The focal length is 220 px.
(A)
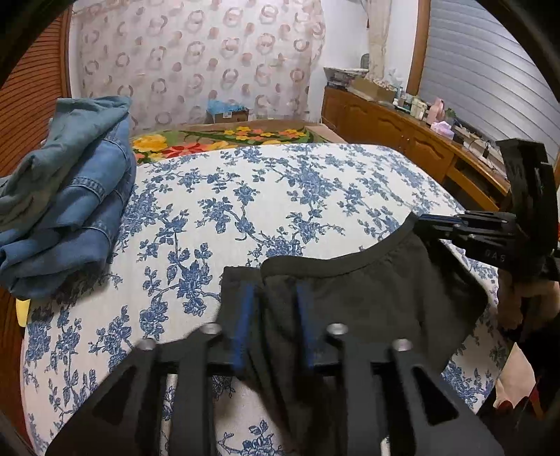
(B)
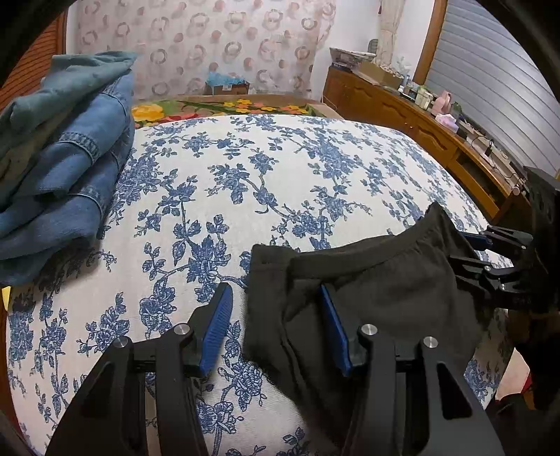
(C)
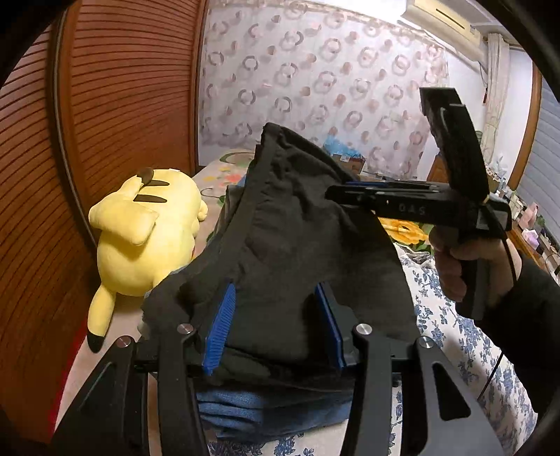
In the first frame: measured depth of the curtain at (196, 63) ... 1319 mm
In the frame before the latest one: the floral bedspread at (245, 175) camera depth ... 200 mm
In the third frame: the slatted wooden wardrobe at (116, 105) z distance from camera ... 391 mm
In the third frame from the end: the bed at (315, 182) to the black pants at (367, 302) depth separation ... 127 mm
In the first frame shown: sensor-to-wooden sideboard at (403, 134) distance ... 1205 mm
